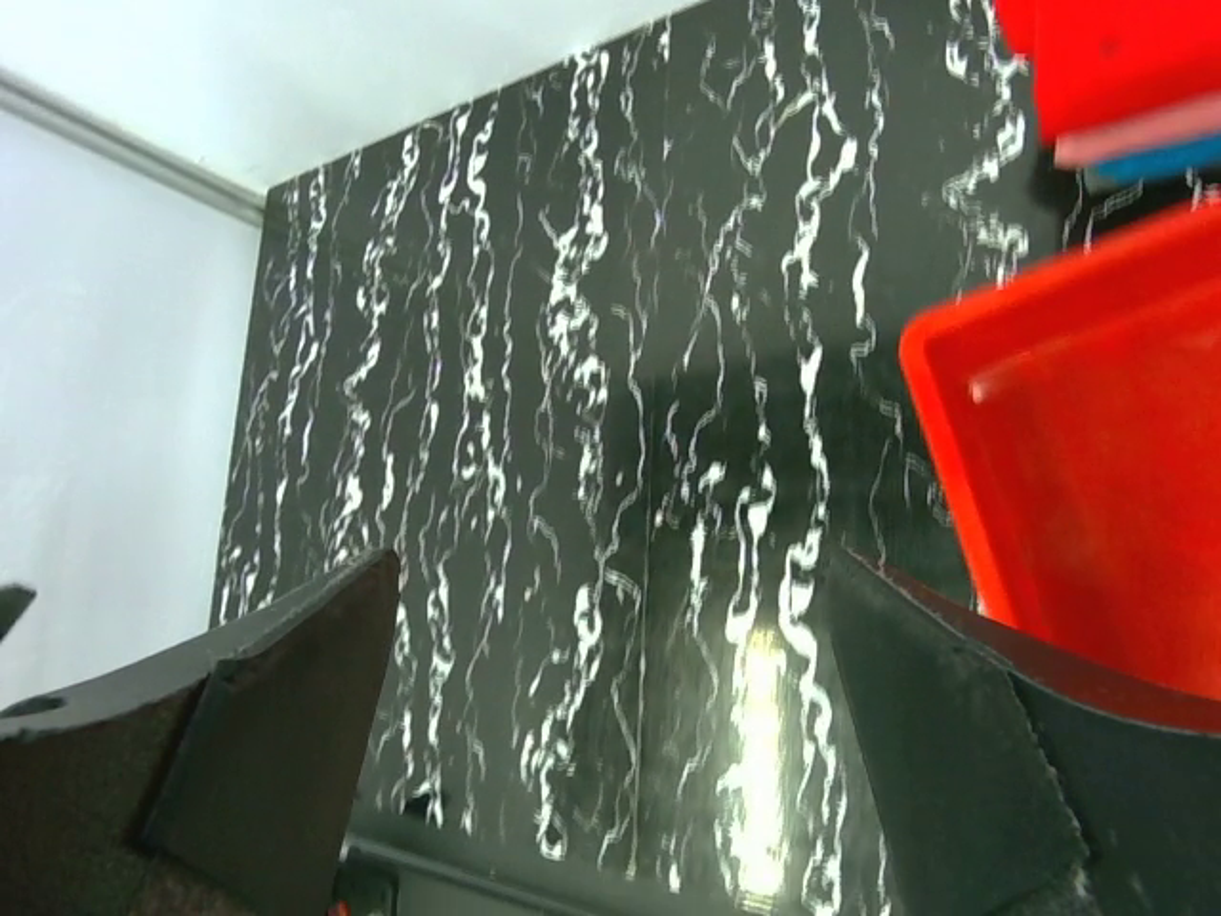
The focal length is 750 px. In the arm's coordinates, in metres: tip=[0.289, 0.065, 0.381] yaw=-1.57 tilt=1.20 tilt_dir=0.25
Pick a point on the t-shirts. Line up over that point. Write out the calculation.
T-shirts: at (1117, 79)
Going straight down, the gripper lands at: (941, 624)
Error right in the picture ≈ 0.125 m
Error up in the picture ≈ 0.246 m
Picture right, in the arm's axes = (cos(yaw), sin(yaw)) = (cos(-1.57), sin(-1.57)) = (0.001, -1.000)
Picture up, in the arm's axes = (-sin(yaw), cos(yaw)) = (1.000, 0.001)
Move = error right * picture right + error up * picture up = 0.125 * (0.001, -1.000) + 0.246 * (1.000, 0.001) = (0.246, -0.125) m
Goal = tip + move = (0.289, 0.065) + (0.246, -0.125) = (0.535, -0.060) m
Distance to move = sqrt(0.246^2 + (-0.125)^2) = 0.276 m
Lined up to begin with (within 0.02 m)? 0.276 >= 0.02, so no
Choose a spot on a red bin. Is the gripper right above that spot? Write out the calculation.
Red bin: at (935, 365)
Going straight down, the gripper lands at: (941, 624)
Error right in the picture ≈ 0.023 m
Error up in the picture ≈ 0.139 m
Picture right, in the arm's axes = (cos(yaw), sin(yaw)) = (cos(-1.57), sin(-1.57)) = (0.001, -1.000)
Picture up, in the arm's axes = (-sin(yaw), cos(yaw)) = (1.000, 0.001)
Move = error right * picture right + error up * picture up = 0.023 * (0.001, -1.000) + 0.139 * (1.000, 0.001) = (0.139, -0.023) m
Goal = tip + move = (0.289, 0.065) + (0.139, -0.023) = (0.428, 0.042) m
Distance to move = sqrt(0.139^2 + (-0.023)^2) = 0.141 m
Lined up (within 0.02 m)? 0.141 >= 0.02, so no
